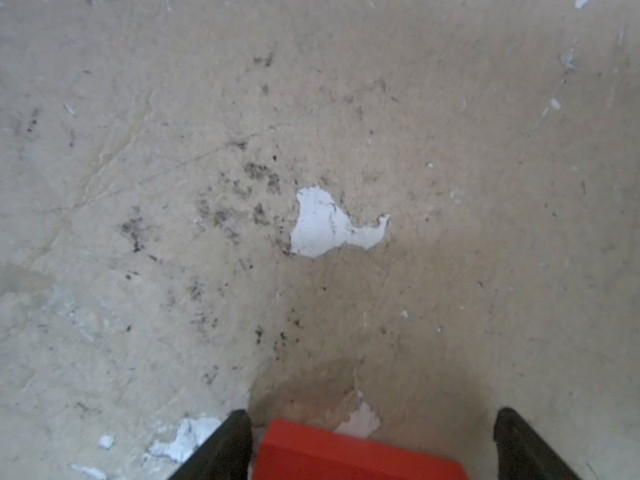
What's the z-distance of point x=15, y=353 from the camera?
That's 11.2cm.
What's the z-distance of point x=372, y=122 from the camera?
That's 10.3cm.
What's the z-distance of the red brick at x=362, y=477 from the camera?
That's 7.9cm.
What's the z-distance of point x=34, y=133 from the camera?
That's 11.6cm.
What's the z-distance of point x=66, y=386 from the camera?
That's 10.9cm.
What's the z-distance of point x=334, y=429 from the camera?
That's 9.9cm.
